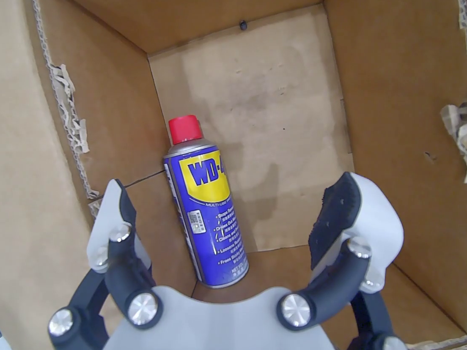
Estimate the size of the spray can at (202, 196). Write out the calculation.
True size ≈ 19.4 cm
Opposite edges: (180, 117), (227, 285)
Size in the image = sqrt((227 - 180)^2 + (285 - 117)^2) = 174 px
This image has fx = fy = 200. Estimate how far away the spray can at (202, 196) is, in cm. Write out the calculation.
Distance = focal length * true size / size in the image = 200 * 19.4 / 174 = 22.3 cm
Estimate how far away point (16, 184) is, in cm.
11.7
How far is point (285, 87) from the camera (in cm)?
24.0
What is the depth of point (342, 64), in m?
0.216
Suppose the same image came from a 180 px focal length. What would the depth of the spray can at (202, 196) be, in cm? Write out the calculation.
Distance = focal length * true size / size in the image = 180 * 19.4 / 174 = 20.1 cm
